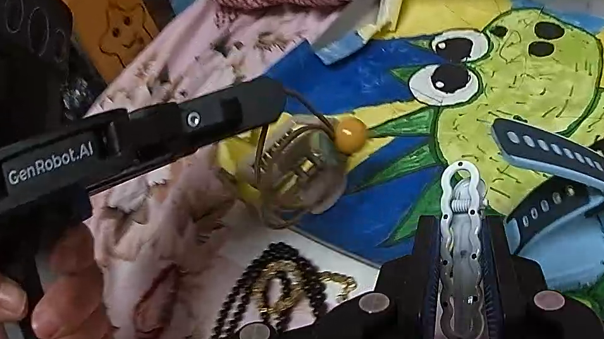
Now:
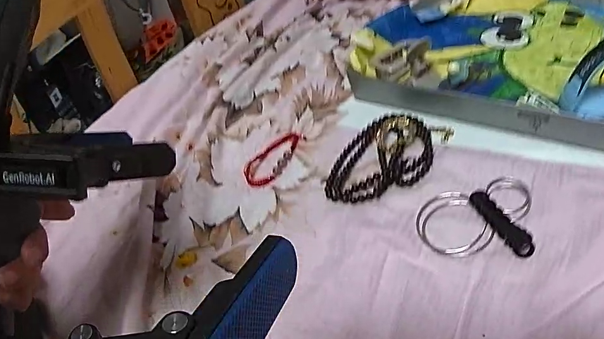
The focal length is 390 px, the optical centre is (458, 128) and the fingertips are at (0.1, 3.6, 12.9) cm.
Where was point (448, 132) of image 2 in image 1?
[348, 284]
